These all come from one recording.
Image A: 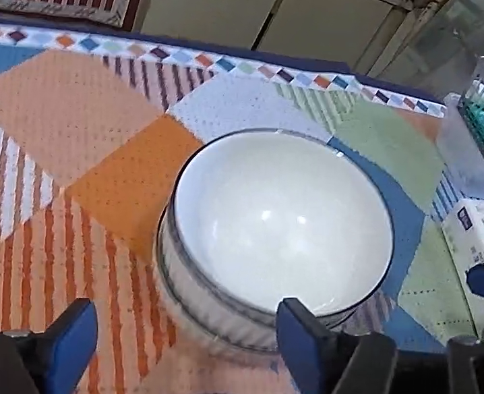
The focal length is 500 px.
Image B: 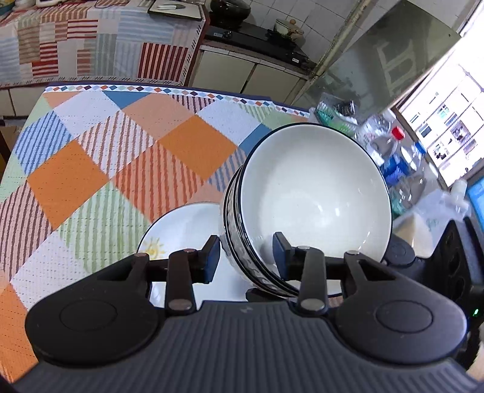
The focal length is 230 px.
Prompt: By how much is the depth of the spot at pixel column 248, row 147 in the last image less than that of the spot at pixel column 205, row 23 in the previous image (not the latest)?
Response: 77.6 cm

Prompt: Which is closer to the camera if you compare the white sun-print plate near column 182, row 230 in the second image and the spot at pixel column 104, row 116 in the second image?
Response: The white sun-print plate near column 182, row 230 in the second image

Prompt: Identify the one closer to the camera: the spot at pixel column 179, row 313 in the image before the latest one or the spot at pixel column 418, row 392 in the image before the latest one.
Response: The spot at pixel column 418, row 392 in the image before the latest one

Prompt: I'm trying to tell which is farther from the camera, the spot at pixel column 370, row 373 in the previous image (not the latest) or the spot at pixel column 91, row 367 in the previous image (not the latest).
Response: The spot at pixel column 91, row 367 in the previous image (not the latest)

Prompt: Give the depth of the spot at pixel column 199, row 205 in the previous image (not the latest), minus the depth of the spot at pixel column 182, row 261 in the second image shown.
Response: 17.5 cm

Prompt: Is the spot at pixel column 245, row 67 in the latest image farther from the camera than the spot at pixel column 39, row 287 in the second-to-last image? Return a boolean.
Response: True

